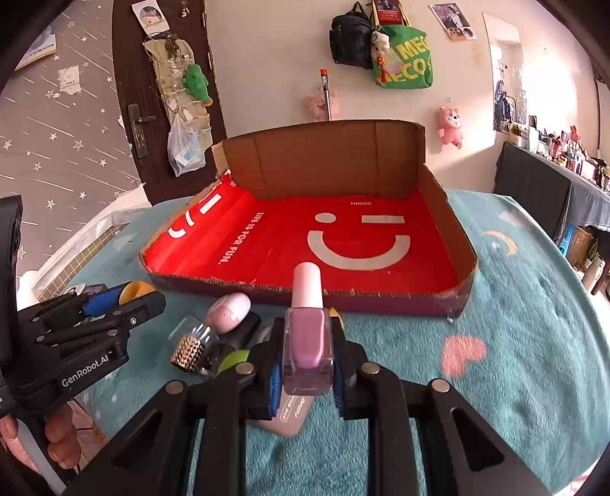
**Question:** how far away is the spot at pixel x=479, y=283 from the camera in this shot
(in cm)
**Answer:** I'd say 21.1 centimeters.

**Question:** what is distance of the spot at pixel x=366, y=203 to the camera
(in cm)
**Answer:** I'd say 38.0 centimeters.

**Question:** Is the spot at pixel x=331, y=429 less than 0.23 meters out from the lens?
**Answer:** Yes

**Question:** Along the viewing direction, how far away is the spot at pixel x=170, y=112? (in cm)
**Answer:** I'd say 81.3 centimeters.

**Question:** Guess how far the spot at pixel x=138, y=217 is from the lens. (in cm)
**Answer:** Maybe 54.9 centimeters.

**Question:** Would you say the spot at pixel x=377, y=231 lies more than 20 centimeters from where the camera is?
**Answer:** Yes

